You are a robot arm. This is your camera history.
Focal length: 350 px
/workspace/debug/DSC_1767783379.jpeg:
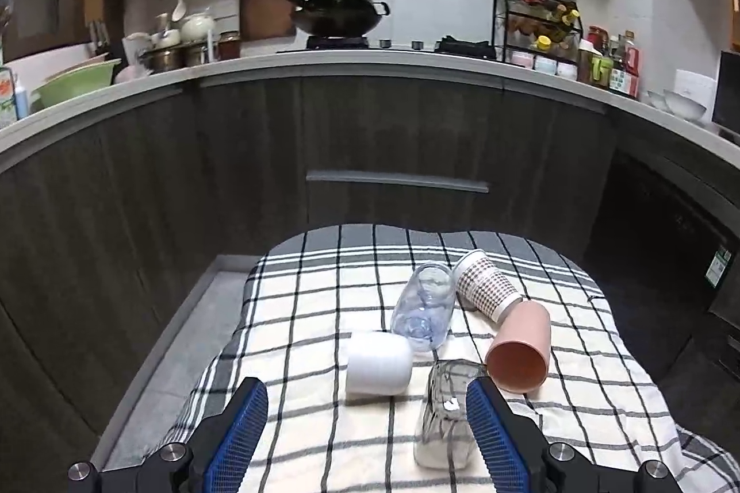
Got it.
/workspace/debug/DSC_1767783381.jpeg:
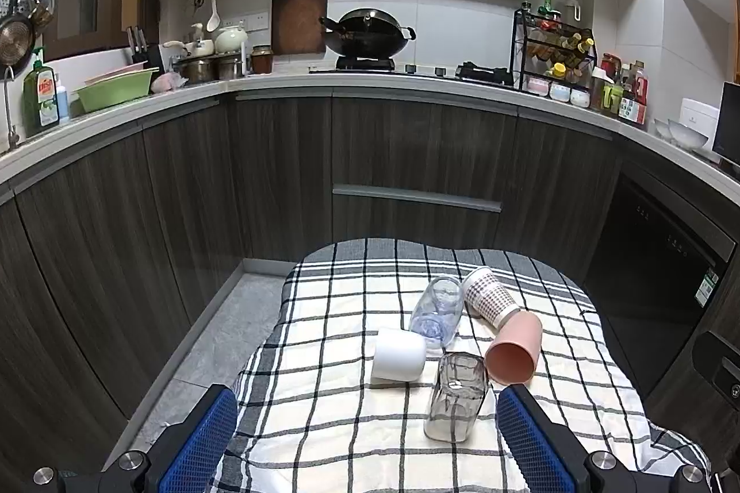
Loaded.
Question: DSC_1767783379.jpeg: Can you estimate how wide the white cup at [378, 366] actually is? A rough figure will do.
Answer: 0.06 m

